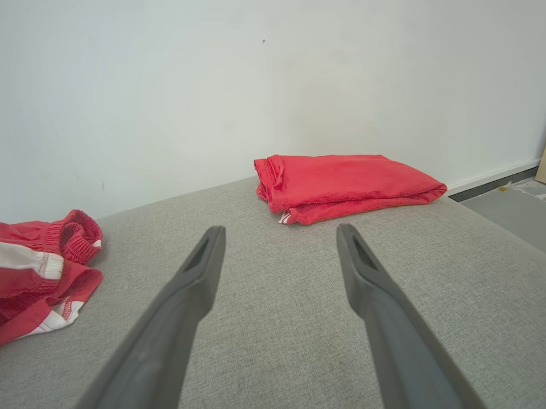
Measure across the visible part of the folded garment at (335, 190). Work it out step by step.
Actual size ~ 24.2 cm
Edge pixels: (256, 190), (447, 190)
Apparent size = 447 - 256 = 191 px
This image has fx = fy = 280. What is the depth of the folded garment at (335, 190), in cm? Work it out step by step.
Depth = focal length * actual size / apparent size = 280 * 24.2 / 191 = 35.5 cm
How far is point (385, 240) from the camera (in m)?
0.28
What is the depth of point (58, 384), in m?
0.19
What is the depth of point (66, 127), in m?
0.49
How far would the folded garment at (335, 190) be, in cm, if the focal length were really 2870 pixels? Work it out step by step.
Depth = focal length * actual size / apparent size = 2870 * 24.2 / 191 = 363.6 cm
